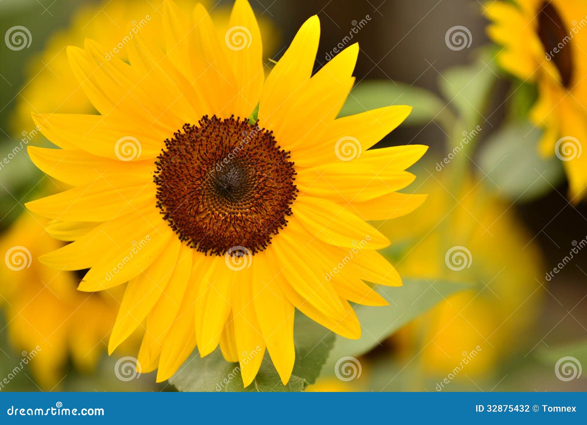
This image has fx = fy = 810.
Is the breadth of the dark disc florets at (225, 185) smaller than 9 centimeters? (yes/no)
yes
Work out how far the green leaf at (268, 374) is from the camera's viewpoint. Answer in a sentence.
In this image, the depth of the green leaf at (268, 374) is roughly 36.1 centimeters.
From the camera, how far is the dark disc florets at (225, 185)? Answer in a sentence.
The z-distance from the camera to the dark disc florets at (225, 185) is 35.9 centimeters.
